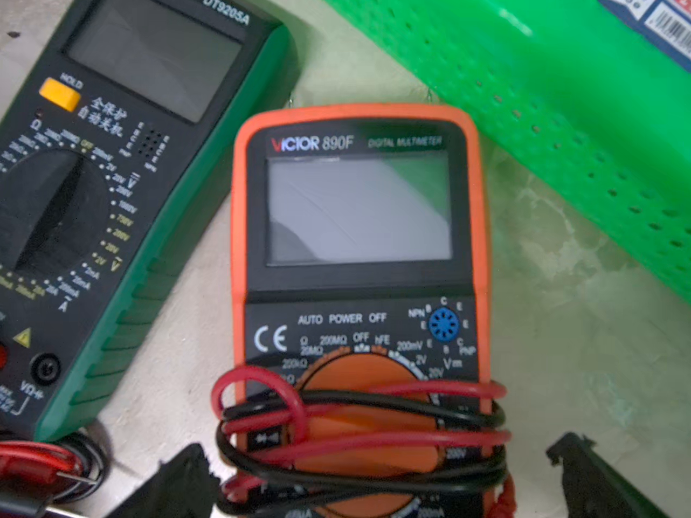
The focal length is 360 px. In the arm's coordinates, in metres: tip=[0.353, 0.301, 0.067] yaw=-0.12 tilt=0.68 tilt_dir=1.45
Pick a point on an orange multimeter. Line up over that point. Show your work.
Orange multimeter: pixel (360, 331)
Spot straight below the gripper: (386, 463)
Offset right in the image ≈ -0.008 m
Offset up in the image ≈ 0.032 m
Image right, in the arm's axes = (cos(yaw), sin(yaw)) = (cos(-0.12), sin(-0.12)) = (0.993, -0.120)
Image up, in the arm's axes = (-sin(yaw), cos(yaw)) = (0.120, 0.993)
Move = offset right × image right + offset up × image up = -0.008 × (0.993, -0.120) + 0.032 × (0.120, 0.993) = (-0.004, 0.033) m
New position = tip + move = (0.353, 0.301) + (-0.004, 0.033) = (0.349, 0.334) m
Length of the move = √((-0.004)² + 0.033²) = 0.033 m
Lined up before moving (within 0.02 m)? 0.033 ≥ 0.02, so no
